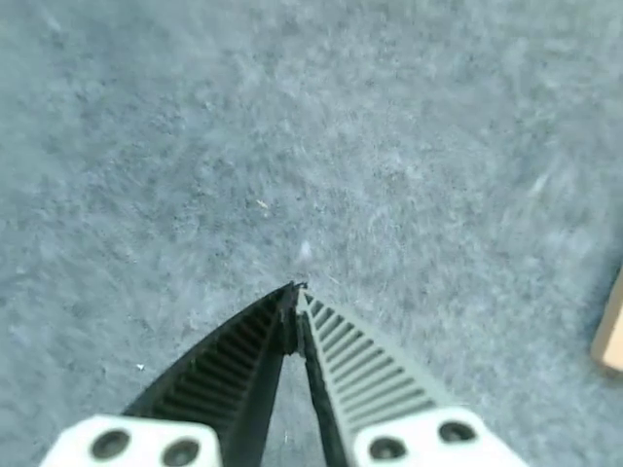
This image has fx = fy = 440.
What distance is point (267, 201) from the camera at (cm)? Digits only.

16.3

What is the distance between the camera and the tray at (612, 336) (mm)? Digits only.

143

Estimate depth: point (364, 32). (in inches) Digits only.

6.2

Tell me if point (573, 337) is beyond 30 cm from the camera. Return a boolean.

false

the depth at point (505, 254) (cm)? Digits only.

15.5

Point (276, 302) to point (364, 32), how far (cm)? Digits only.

10.3

